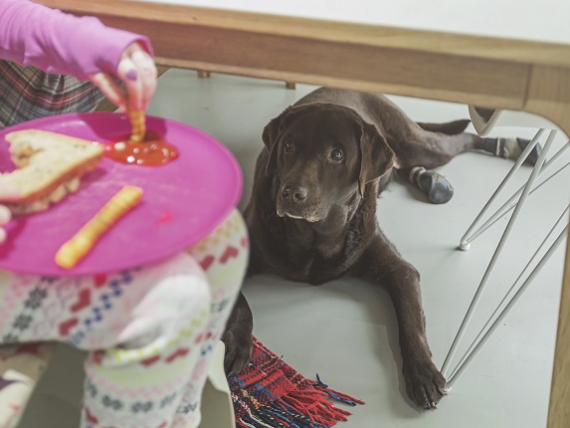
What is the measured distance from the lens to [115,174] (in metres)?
0.89

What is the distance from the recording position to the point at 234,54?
0.94 m

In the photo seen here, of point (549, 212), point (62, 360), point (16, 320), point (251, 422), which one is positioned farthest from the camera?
point (549, 212)

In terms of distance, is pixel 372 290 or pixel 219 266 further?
pixel 372 290

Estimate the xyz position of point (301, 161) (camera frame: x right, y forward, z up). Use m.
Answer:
(0.04, 1.58, 0.12)

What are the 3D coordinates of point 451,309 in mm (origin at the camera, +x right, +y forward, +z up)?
(408, 1714, -234)

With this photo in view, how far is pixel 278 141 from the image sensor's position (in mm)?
1646

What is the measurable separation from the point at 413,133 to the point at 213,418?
1.26 meters

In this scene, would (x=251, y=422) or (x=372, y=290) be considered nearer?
(x=251, y=422)

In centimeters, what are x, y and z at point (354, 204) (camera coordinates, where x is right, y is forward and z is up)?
(17, 171, 2)

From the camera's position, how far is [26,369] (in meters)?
0.81

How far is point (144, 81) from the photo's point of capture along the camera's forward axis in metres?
0.91

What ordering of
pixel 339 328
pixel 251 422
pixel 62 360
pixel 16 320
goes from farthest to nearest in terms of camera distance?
1. pixel 339 328
2. pixel 251 422
3. pixel 62 360
4. pixel 16 320

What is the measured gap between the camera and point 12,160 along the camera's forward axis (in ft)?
3.00

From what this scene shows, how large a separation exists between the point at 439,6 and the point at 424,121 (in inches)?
64.2

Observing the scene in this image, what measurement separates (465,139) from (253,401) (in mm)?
1268

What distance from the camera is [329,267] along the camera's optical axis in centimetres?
175

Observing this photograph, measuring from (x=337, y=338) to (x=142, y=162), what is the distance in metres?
0.86

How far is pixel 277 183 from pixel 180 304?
3.08ft

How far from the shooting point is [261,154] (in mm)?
1933

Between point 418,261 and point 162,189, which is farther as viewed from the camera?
point 418,261

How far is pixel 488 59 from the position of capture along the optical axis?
0.85m

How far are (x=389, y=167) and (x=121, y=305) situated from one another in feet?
3.21
